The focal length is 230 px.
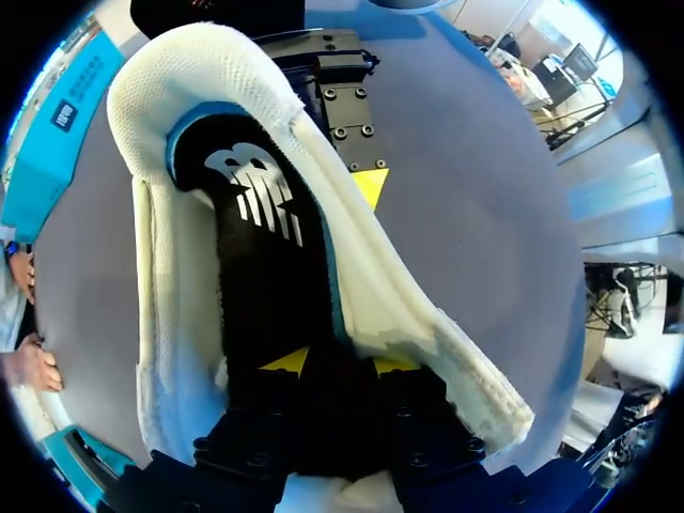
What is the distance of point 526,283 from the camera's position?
0.145 m

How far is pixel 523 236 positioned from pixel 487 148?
0.085 meters

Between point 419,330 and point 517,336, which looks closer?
point 419,330

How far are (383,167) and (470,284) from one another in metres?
0.110

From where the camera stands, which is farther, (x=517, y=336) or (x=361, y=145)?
(x=517, y=336)

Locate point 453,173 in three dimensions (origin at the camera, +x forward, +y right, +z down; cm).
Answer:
(14.7, 8.6, -6.7)

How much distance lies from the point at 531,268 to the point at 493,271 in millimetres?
53

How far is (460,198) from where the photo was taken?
0.479ft

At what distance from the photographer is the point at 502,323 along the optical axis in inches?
5.56

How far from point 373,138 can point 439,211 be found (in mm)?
85

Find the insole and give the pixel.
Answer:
(262,246)

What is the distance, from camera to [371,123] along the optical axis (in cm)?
8.2

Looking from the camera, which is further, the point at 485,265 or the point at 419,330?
the point at 485,265

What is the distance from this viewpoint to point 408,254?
0.141 m

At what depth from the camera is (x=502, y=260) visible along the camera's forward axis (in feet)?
0.475

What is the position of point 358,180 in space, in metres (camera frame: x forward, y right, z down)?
(0.083, 0.007, -0.031)

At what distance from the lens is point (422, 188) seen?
0.475 ft

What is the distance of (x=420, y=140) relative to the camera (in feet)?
0.485
